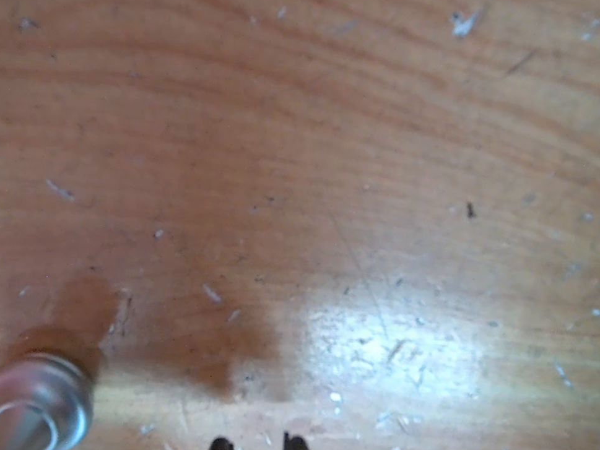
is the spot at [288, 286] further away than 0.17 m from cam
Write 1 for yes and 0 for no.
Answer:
0
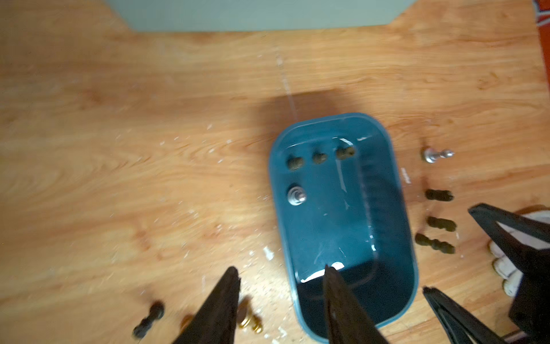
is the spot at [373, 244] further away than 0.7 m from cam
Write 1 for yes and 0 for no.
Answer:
0
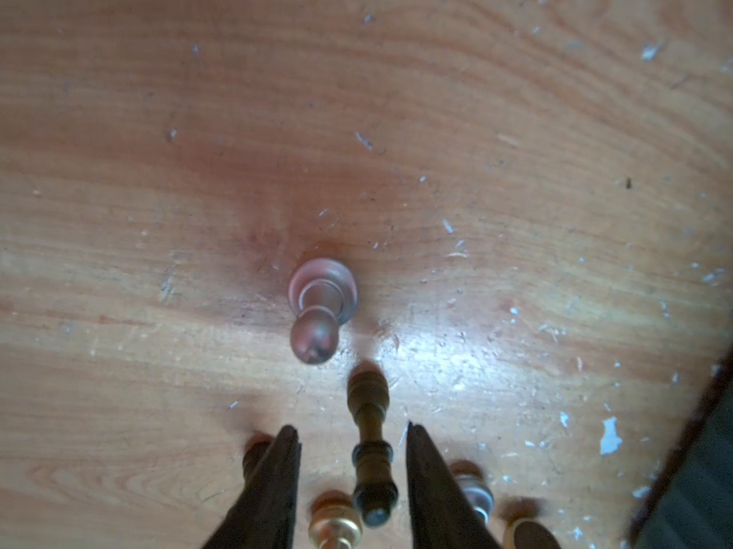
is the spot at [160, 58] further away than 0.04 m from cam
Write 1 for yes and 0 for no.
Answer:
1
